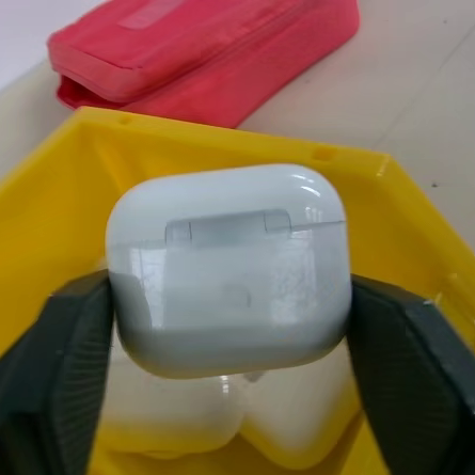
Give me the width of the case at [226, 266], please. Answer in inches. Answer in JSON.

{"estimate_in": 2.0}

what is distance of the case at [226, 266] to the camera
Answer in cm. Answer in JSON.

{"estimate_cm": 8.6}

